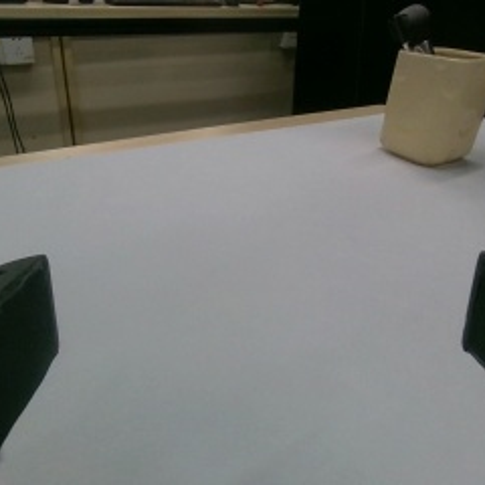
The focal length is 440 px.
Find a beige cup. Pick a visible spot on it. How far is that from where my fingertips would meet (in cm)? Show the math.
Where the fingertips would meet: at (254, 271), depth: about 11.4 cm
Beige cup: at (441, 89), depth: about 42.7 cm
Forward = object depth - fingertip depth = 42.7 - 11.4 = 31.3 cm
Right of the fingertips: about 21.0 cm
Down from the fingertips: about -15.7 cm
Distance = sqrt(forward^2 + right^2 + down^2) = sqrt(31.3^2 + 21.0^2 + (-15.7)^2) = 40.8 cm
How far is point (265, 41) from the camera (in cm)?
175.7
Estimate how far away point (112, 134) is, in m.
1.612
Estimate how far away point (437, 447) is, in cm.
18.4
